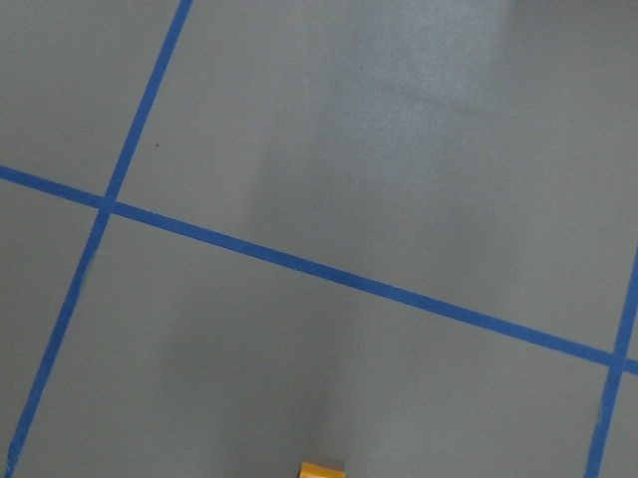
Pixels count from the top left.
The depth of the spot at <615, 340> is 13.3 inches.
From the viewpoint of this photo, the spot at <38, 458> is 13.3 inches away.
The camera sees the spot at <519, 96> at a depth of 14.3 inches.
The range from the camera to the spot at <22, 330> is 13.7 inches.
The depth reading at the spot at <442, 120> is 14.2 inches.
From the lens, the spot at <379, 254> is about 13.8 inches away.
